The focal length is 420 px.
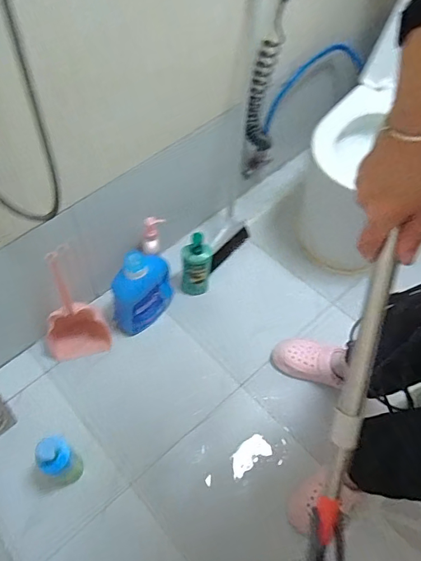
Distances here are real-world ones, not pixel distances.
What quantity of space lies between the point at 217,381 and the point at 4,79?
935 millimetres

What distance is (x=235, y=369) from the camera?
1.260 metres

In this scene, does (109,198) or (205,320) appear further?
(205,320)

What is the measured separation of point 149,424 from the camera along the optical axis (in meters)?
1.165

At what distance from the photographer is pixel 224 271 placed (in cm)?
146.6

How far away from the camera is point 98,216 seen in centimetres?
113.8

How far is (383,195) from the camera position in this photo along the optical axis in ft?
1.248

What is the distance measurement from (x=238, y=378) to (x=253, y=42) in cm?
93.3

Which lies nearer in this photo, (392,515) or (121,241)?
(392,515)

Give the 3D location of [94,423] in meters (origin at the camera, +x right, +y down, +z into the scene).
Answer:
(-0.341, 0.417, 1.151)

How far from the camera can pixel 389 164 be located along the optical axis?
0.377 m

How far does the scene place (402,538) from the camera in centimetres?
109.1

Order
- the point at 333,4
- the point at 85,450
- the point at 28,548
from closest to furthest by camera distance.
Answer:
the point at 28,548
the point at 85,450
the point at 333,4

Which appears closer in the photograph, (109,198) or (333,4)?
(109,198)

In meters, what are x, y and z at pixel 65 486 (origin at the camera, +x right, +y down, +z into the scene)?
(-0.391, 0.551, 1.041)

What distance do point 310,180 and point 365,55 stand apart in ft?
1.373

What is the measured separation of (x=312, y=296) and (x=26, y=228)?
0.939 metres

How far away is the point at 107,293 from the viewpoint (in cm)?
133.7

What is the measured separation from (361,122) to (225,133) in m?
0.385

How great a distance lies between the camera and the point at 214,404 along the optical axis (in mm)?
1209

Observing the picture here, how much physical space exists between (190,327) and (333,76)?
3.167ft

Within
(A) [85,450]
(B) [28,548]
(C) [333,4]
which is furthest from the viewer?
(C) [333,4]

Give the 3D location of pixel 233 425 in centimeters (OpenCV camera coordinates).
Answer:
(5.4, 41.7, 120.5)
